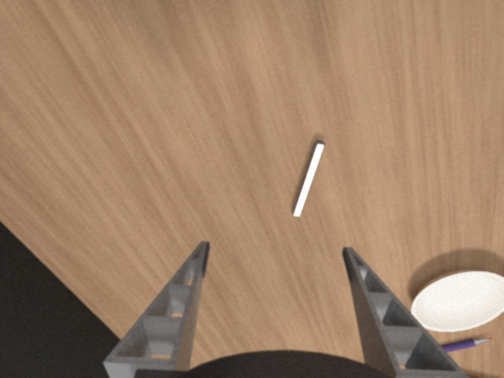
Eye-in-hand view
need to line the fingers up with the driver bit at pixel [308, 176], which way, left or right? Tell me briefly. Right, as far as I can tell.
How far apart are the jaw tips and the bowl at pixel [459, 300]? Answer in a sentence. I'd put it at 22 cm.
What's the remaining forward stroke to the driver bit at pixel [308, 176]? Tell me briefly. Close to 7 cm.
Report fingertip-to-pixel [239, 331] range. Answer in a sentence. The fingertips are 21 cm from pixel [239, 331].
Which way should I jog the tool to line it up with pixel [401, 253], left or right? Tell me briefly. Confirmed: right.
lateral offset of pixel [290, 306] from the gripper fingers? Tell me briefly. Around 2 cm to the right.
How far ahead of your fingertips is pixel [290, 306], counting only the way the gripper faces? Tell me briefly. 8 cm or so.
